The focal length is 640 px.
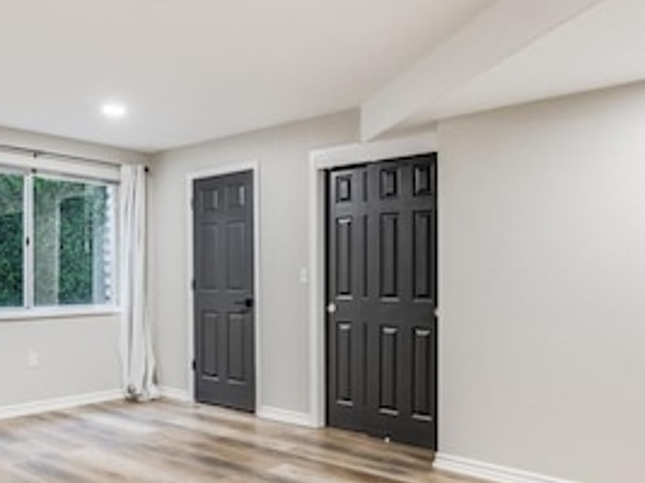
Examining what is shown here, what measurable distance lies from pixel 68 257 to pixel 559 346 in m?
4.05

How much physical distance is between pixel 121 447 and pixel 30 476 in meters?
0.73

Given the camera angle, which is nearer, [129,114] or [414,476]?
[414,476]

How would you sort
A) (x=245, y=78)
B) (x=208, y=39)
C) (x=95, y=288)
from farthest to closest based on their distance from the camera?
1. (x=95, y=288)
2. (x=245, y=78)
3. (x=208, y=39)

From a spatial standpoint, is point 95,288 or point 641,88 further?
point 95,288

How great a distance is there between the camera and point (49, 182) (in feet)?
17.4

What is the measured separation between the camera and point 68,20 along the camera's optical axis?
289cm

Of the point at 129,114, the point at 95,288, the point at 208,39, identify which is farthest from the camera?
the point at 95,288

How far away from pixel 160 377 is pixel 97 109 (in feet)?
8.76

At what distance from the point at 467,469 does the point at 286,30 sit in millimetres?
2642

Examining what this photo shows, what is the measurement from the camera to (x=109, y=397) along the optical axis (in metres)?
5.59

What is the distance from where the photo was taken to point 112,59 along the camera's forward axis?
3434 millimetres

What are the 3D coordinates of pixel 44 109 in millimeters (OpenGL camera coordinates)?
(-2006, 932, -4383)

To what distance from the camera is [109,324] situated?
18.5 ft

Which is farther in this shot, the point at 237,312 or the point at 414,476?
the point at 237,312

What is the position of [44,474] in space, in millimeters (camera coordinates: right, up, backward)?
(-1637, -1365, -3463)

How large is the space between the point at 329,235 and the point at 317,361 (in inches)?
37.6

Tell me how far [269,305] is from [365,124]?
164 cm

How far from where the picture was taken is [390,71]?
3888 mm

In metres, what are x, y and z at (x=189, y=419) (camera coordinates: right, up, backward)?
(-1.10, -1.43, -4.94)

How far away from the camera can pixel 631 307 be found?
3364 millimetres

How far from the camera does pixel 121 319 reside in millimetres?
5718

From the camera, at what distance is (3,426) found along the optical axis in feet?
14.7
